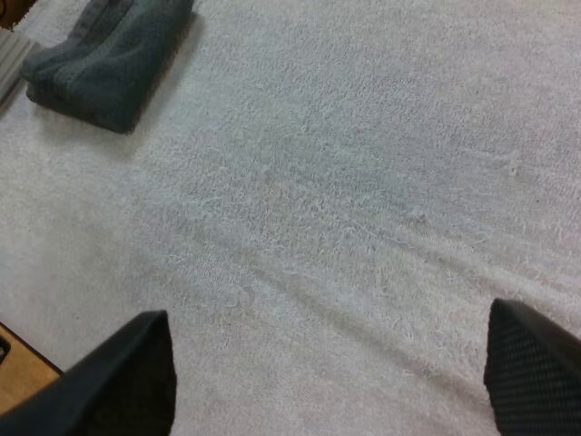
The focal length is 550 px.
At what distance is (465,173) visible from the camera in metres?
0.398

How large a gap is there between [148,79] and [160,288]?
215 millimetres

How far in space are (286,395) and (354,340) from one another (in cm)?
6.0

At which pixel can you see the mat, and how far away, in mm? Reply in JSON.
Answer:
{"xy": [363, 182], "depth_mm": 421}

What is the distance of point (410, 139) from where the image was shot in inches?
16.59

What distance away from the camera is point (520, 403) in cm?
9.8

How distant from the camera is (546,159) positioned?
382 mm

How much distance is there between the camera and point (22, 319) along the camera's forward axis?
492mm

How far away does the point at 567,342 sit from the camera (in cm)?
9.0

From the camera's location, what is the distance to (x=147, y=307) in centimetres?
44.8

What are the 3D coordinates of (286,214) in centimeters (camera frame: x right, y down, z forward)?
(-0.8, -0.9, 43.0)

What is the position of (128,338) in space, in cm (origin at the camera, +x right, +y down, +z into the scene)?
(-2.9, 1.9, 9.5)

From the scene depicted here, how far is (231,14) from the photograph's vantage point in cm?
53.9

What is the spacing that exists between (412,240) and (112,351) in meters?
0.322

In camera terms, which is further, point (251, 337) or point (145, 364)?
point (251, 337)

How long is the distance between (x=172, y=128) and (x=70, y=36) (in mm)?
187

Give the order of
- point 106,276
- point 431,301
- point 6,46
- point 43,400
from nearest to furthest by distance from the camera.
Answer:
point 43,400 < point 431,301 < point 106,276 < point 6,46

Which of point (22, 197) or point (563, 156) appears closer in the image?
point (563, 156)
